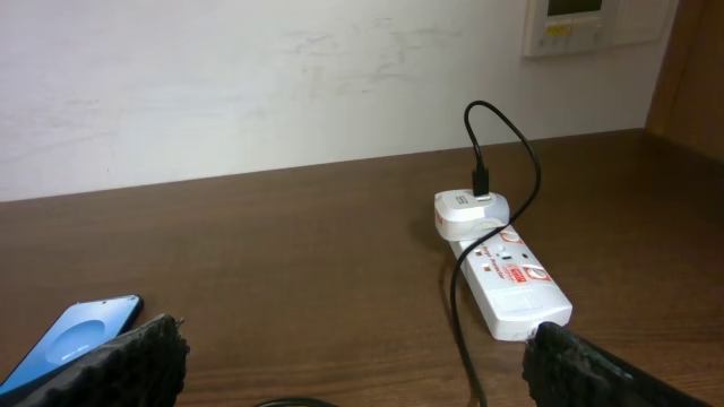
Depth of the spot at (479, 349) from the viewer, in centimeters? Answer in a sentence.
The spot at (479, 349) sits 28.4 centimeters from the camera.

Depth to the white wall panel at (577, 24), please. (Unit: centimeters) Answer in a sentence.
From the lens, the white wall panel at (577, 24) is about 53.9 centimeters away.

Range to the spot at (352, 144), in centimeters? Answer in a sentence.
In this image, the depth of the spot at (352, 144) is roughly 61.3 centimeters.

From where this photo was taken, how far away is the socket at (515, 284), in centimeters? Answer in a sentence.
The socket at (515, 284) lies at roughly 30.5 centimeters from the camera.

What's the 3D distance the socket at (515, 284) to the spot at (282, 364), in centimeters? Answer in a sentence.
The actual distance between the socket at (515, 284) and the spot at (282, 364) is close to 20.1 centimeters.

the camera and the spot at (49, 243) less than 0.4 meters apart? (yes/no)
No

